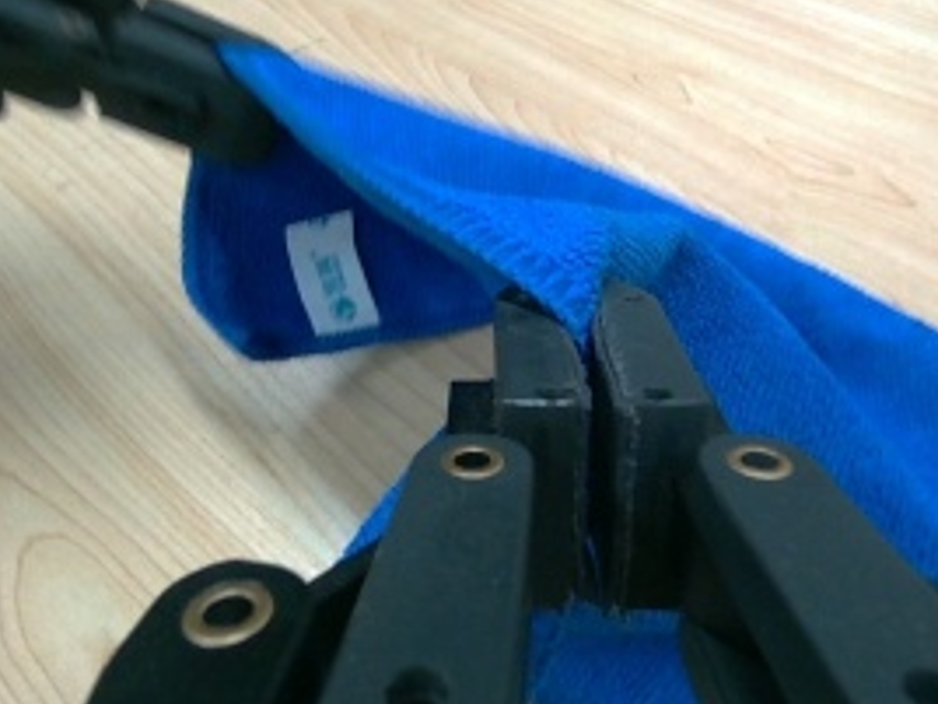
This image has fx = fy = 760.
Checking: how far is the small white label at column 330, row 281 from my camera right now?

21.2 cm, roughly.

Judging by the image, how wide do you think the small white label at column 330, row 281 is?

My estimate is 2.0 cm.

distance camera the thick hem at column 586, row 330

It's roughly 9.8 cm from the lens.

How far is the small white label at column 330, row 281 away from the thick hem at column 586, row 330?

About 12.8 cm apart.

